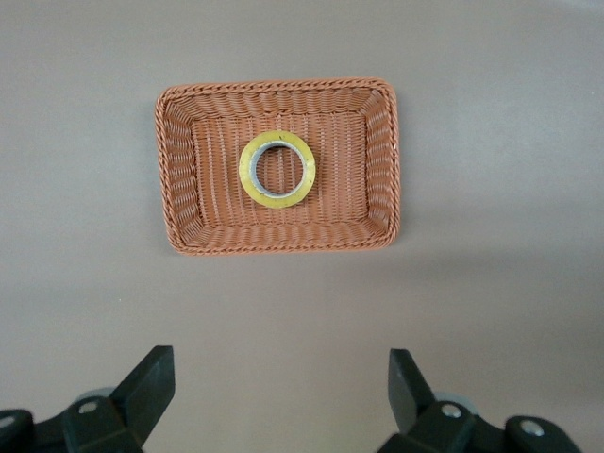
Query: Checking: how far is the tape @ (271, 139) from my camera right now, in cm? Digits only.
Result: 53.4
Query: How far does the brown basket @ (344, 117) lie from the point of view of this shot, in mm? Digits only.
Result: 574
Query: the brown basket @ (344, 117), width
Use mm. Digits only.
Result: 244
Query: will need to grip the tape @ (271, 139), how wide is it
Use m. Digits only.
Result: 0.112
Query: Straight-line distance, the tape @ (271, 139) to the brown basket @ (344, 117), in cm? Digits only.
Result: 12.7
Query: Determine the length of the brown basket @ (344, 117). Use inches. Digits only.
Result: 13.6
